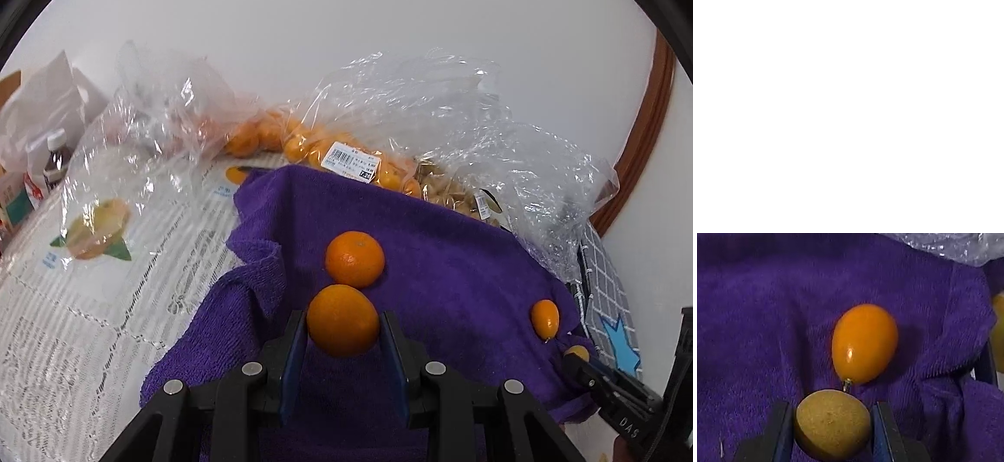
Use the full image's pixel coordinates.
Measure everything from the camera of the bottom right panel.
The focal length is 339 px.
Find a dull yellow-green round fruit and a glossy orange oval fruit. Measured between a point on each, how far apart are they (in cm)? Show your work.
Dull yellow-green round fruit: at (832, 425), depth: about 10.6 cm
Glossy orange oval fruit: at (864, 343), depth: about 15.6 cm
Difference across the image: about 2.8 cm
Depth difference = 15.6 - 10.6 = 5.0 cm
Total distance = sqrt(difference across the image^2 + depth difference^2) = sqrt(2.8^2 + 5.0^2) = 5.7 cm
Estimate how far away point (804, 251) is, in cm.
24.6
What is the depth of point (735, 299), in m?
0.237
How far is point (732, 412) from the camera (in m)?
0.166
